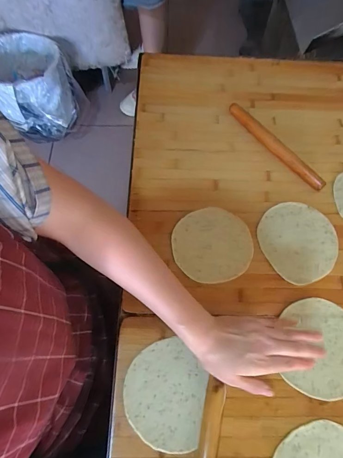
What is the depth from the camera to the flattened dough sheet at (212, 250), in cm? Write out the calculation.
Edge pixels: (171, 246), (253, 246)
True size across the line of sight ≈ 13.6 cm
Size in the image = 253 - 171 = 82 px
Focal length ≈ 300 px
Depth = focal length × true size / size in the image = 300 × 13.6 / 82 = 49.8 cm
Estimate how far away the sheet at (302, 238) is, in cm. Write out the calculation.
Edge pixels: (297, 202), (297, 285)
True size across the line of sight ≈ 13.8 cm
Size in the image = 285 - 202 = 83 px
Depth = focal length × true size / size in the image = 300 × 13.8 / 83 = 49.9 cm
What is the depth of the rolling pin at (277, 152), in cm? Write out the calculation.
Edge pixels: (230, 106), (322, 188)
True size across the line of sight ≈ 23.5 cm
Size in the image = √((322 - 230)² + (188 - 106)²) = 123 px
Depth = focal length × true size / size in the image = 300 × 23.5 / 123 = 57.3 cm
